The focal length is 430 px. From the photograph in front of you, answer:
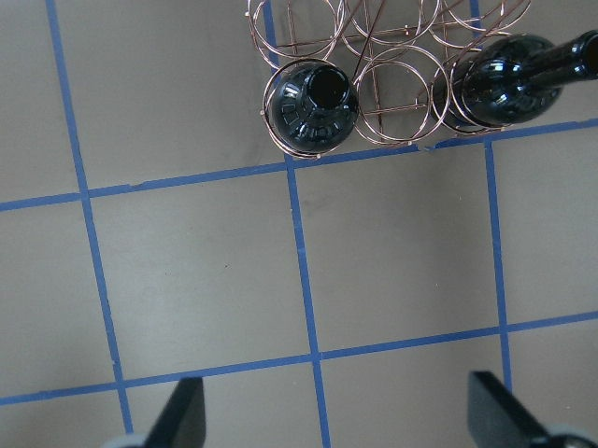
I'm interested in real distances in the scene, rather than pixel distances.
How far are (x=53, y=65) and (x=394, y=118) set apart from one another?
1.308 feet

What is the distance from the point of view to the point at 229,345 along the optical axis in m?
0.54

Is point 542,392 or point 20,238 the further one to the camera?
point 542,392

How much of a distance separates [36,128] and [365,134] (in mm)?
384

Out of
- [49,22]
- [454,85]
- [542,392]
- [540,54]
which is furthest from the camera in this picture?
[542,392]

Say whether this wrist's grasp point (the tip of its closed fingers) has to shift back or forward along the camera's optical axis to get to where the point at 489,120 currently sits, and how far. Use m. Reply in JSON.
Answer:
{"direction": "forward", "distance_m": 0.219}

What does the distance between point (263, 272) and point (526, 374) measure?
361mm

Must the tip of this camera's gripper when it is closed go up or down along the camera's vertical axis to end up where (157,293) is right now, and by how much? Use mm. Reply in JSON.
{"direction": "down", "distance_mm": 28}

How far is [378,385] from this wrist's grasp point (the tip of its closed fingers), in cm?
42.4

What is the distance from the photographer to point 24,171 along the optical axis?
1.659ft

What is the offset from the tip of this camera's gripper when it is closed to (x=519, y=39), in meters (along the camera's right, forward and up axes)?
(0.162, 0.188, 0.207)

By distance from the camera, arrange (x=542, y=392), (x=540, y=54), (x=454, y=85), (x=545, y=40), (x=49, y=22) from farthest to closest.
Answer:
(x=542, y=392) → (x=49, y=22) → (x=454, y=85) → (x=545, y=40) → (x=540, y=54)

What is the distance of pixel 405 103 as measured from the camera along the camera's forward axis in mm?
509

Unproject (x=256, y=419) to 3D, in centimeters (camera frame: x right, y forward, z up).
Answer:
(-6.1, 54.8, -25.3)

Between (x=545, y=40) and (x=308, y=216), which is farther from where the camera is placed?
(x=308, y=216)

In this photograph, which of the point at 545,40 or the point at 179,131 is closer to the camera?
the point at 545,40

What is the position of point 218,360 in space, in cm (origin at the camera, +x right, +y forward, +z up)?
(-10.8, 53.8, -17.4)

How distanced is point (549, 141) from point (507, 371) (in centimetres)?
29.3

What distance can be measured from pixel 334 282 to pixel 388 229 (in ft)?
0.30

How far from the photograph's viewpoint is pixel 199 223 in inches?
20.41

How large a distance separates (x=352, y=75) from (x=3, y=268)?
478mm

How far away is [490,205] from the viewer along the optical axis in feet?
1.72

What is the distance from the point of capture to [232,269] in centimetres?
52.6

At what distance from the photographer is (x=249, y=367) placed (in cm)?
54.0

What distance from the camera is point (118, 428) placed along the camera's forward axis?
1.787 feet

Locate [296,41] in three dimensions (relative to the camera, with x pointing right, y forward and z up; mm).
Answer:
(-9, 497, 207)

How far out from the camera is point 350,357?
1.779 feet
